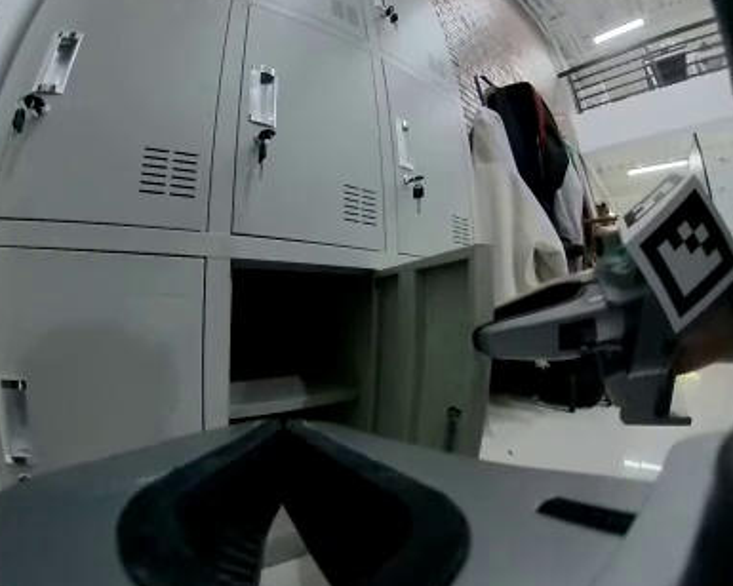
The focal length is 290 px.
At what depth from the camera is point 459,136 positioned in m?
0.682

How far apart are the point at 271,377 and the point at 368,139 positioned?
47.7 centimetres

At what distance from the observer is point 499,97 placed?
1232 mm

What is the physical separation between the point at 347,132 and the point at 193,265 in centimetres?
33.2

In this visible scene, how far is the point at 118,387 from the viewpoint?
228 mm

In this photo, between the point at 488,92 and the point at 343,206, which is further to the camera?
the point at 488,92

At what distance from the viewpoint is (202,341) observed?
0.970ft

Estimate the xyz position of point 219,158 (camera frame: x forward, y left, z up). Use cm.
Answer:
(30.7, 17.5, 17.3)

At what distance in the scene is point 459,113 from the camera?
0.697 m

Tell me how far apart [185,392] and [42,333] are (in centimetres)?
17.7

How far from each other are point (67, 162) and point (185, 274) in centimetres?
19.4

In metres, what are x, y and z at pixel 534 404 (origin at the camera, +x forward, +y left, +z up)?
(1.153, -0.713, -0.449)

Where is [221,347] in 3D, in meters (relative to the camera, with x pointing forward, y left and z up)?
(0.310, 0.170, -0.067)

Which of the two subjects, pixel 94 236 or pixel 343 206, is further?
pixel 343 206

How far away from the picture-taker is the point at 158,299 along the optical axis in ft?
0.856

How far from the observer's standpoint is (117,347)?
0.751 feet

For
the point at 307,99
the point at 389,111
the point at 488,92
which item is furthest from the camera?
the point at 488,92

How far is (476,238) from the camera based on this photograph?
0.694 metres

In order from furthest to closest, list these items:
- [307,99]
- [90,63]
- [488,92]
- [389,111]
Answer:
[488,92] → [389,111] → [307,99] → [90,63]

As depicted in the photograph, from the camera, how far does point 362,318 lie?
509 millimetres

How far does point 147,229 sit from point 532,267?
115.1 centimetres

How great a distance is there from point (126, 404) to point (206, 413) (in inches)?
3.81
